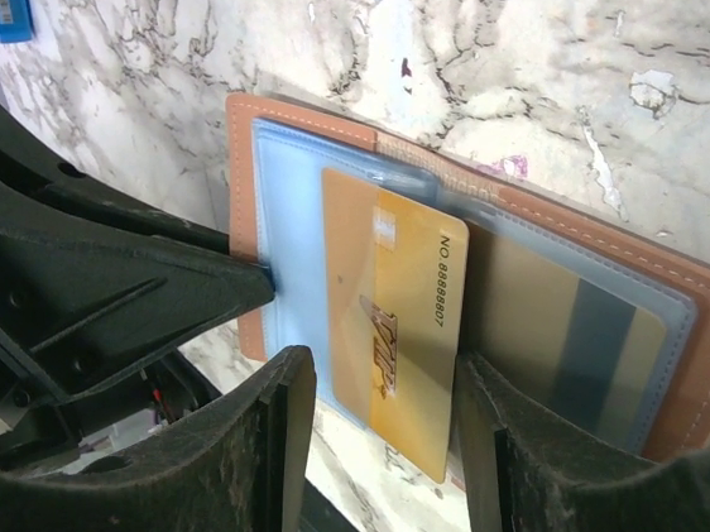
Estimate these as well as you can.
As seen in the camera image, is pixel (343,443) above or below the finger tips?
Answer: below
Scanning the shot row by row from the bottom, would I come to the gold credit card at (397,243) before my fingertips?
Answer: nope
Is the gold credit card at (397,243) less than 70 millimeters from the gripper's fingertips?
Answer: yep
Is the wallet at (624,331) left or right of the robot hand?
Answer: right
